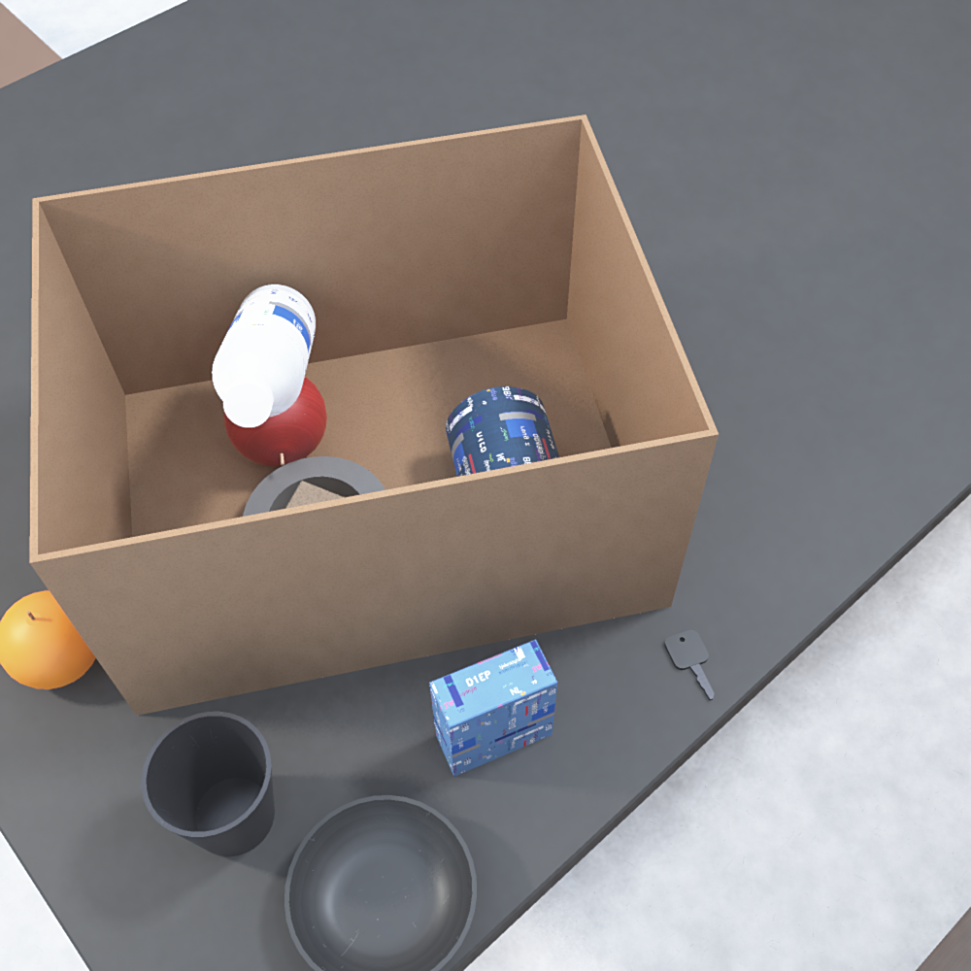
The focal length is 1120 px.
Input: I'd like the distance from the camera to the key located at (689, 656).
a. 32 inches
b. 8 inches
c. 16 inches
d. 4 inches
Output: a
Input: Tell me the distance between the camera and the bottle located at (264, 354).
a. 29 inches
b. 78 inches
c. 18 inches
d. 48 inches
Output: a
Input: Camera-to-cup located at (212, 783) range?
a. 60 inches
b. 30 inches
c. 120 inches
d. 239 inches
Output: b
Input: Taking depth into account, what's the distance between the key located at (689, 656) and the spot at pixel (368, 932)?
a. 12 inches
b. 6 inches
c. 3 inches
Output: a
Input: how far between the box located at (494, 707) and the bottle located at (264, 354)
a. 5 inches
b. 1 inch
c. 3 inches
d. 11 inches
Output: d
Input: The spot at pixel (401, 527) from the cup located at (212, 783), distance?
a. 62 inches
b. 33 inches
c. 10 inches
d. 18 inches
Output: c
